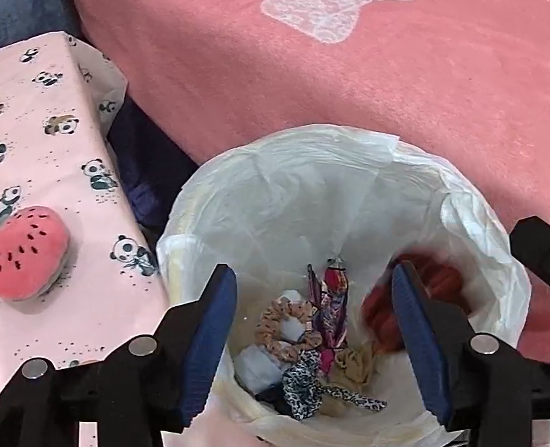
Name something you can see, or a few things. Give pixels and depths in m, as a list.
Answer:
- lined bin (469, 214): 0.281 m
- leopard scrunchie (305, 384): 0.391 m

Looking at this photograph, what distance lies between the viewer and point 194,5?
1.266 ft

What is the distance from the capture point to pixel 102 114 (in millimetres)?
563

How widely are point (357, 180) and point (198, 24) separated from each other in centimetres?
25.0

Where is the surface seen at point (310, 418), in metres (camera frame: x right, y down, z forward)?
(0.031, 0.200, 0.359)

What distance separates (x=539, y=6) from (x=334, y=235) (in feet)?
2.047

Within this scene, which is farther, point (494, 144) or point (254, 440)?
point (494, 144)

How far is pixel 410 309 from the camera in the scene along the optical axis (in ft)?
0.334

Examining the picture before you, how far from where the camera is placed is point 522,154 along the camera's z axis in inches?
12.00

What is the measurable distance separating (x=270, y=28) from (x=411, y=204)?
226mm

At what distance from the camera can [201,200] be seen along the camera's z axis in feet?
0.873

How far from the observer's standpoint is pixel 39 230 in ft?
0.718

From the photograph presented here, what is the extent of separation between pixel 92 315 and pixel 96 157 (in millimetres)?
139

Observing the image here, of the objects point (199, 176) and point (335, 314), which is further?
point (335, 314)

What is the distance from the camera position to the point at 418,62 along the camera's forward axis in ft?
1.187

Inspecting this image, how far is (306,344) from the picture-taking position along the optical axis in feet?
1.401

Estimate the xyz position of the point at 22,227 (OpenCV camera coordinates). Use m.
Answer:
(-0.165, 0.009, 0.214)

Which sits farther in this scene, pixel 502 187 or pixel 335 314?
pixel 335 314
